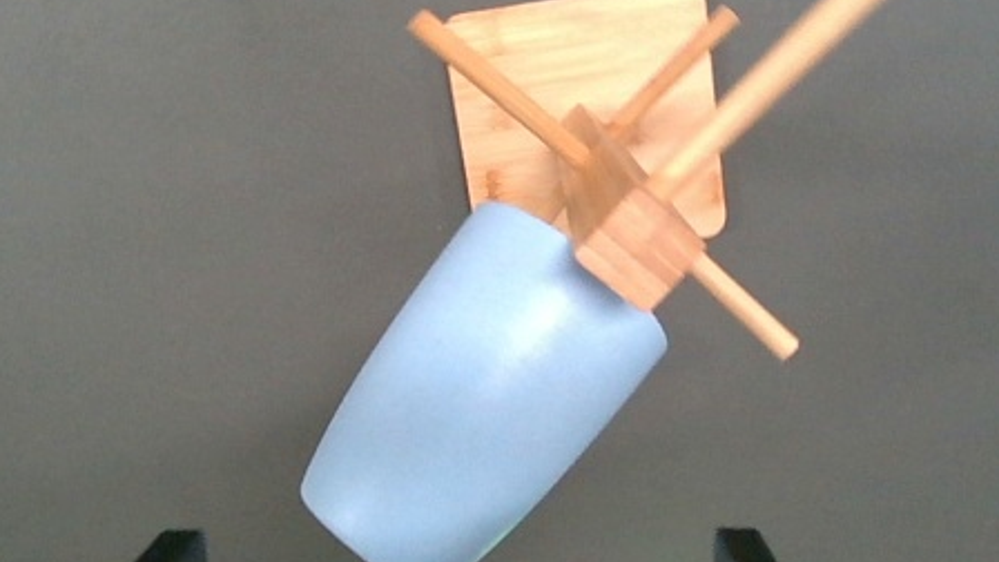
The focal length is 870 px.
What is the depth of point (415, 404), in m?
0.244
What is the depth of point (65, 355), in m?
0.598
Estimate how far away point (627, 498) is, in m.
0.607
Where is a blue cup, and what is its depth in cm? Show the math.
Pixel: (511, 353)
Opposite edges: (385, 333), (560, 476)
Apparent size = √((560 − 385)² + (476 − 333)²) = 226 px
Physical size ≈ 6.7 cm
Distance = focal length × physical size ÷ apparent size = 870 × 6.7 ÷ 226 = 25.8 cm
